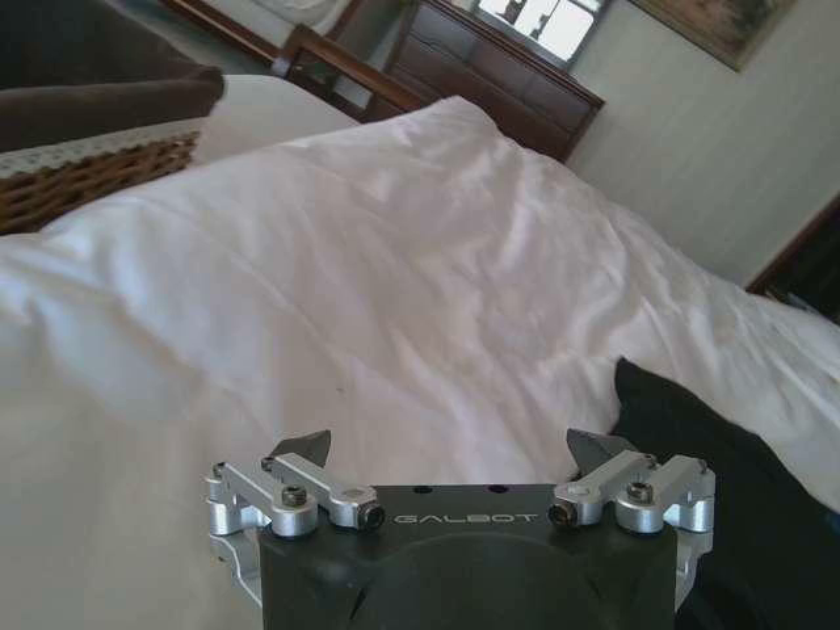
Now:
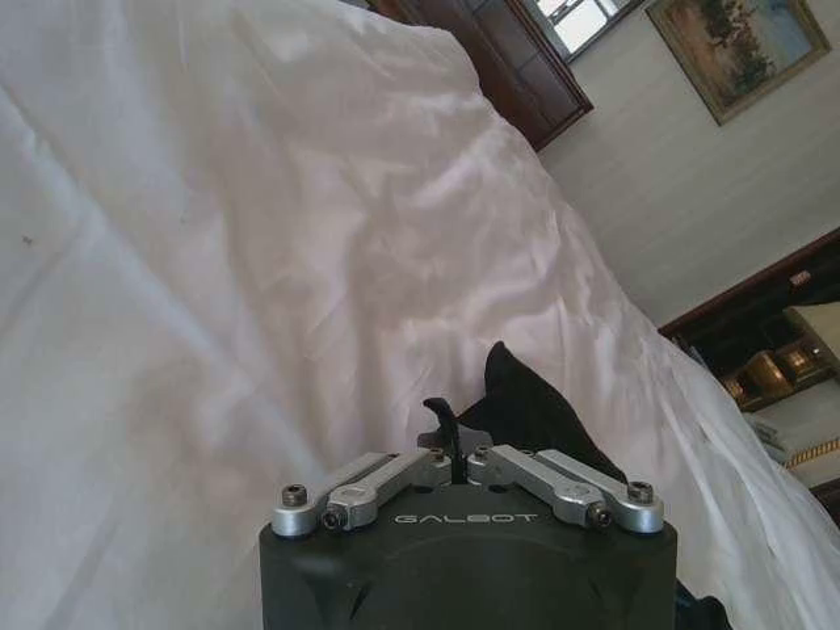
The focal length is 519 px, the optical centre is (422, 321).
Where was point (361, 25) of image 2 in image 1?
[405, 136]
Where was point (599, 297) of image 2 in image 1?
[677, 282]
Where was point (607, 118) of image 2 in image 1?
[620, 107]
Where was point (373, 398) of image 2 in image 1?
[543, 427]
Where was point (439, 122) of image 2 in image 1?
[487, 185]
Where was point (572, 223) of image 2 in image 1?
[626, 221]
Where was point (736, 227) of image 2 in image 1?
[793, 161]
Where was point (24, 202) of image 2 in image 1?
[328, 367]
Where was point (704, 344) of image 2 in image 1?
[804, 287]
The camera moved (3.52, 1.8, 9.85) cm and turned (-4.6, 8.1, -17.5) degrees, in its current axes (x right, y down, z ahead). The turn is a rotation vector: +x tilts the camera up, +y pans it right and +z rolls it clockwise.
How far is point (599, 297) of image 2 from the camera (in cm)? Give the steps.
Same point in image 1: (677, 282)
Lens distortion: small
With the camera's turn undone = (677, 282) rotated by (4.6, -8.1, 17.5) degrees = (599, 308)
Shift in y = 308 - 297 = 11 px
Pixels from centre = 308 - 321 = -13 px
Depth = (focal length * move down - pixels from centre * move ahead) / shift = (519 * 1.8 - (-13) * 9.85) / 11 = (934.2 - (-128.05)) / 11 = 1062.25 / 11 = 96.6 cm
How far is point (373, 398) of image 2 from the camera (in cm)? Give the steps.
Same point in image 1: (543, 427)
Lens distortion: small
With the camera's turn undone = (543, 427) rotated by (4.6, -8.1, 17.5) degrees = (438, 403)
Shift in x = 438 - 373 = 65 px
Pixels from centre = 438 - 422 = 16 px
Depth = (focal length * move right - pixels from centre * move ahead) / shift = (519 * 3.52 - 16 * 9.85) / 65 = (1826.88 - 157.6) / 65 = 1669.28 / 65 = 25.7 cm
